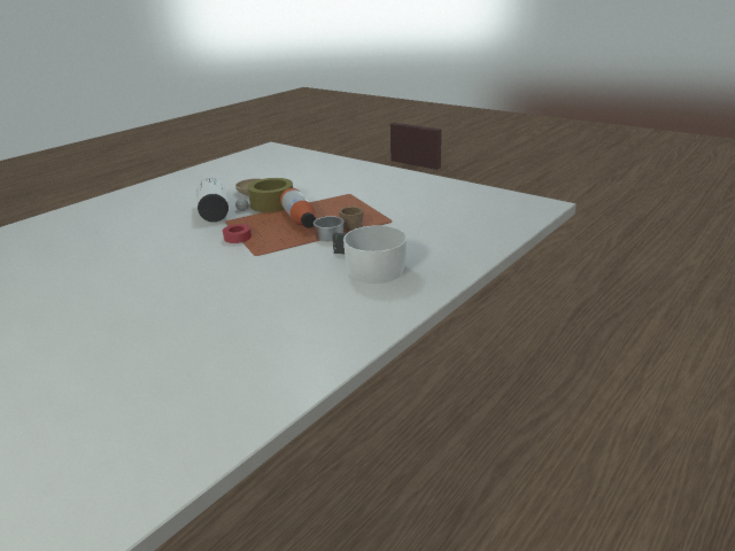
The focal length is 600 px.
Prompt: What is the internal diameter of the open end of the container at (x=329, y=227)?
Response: 5.6 cm

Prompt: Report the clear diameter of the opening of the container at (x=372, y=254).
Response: 10.8 cm

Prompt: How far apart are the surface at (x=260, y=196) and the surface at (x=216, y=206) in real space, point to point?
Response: 10.1 cm

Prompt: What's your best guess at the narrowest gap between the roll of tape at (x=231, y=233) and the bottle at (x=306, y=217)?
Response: 9.0 cm

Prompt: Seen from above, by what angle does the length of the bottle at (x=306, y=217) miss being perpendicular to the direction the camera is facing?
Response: 69°

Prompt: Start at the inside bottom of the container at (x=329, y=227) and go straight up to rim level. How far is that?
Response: 2.8 cm

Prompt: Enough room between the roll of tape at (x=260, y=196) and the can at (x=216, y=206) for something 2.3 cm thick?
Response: yes

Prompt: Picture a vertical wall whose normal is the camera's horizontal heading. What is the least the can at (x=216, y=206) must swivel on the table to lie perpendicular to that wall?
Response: 14°

